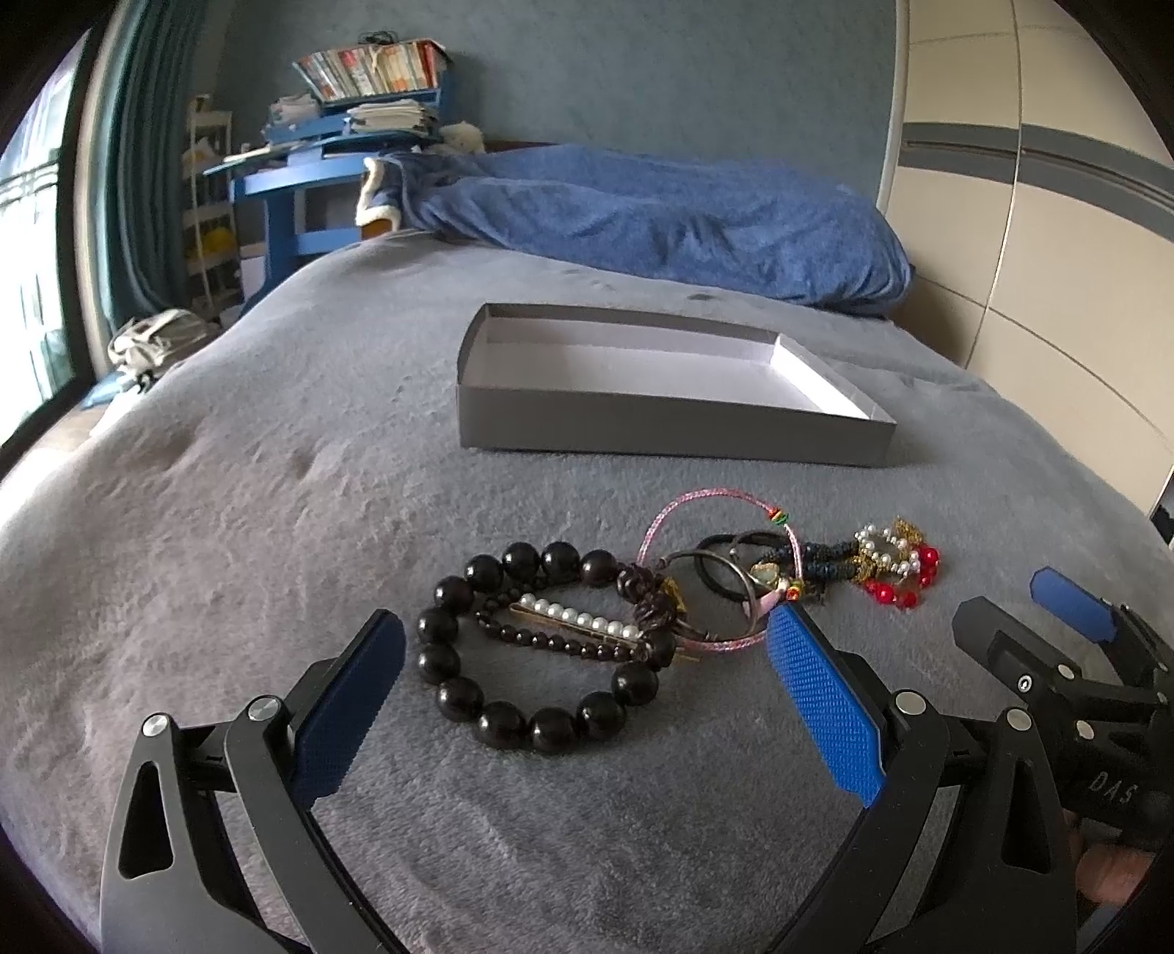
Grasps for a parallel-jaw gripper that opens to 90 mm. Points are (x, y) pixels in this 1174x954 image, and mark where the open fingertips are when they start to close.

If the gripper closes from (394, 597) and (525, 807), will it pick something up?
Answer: No

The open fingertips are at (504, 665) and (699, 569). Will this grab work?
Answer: No

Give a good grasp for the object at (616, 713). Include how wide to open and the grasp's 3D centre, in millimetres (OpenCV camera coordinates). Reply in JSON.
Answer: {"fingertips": [[544, 541], [684, 713]], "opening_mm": 89, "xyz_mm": [6, 46, 153]}

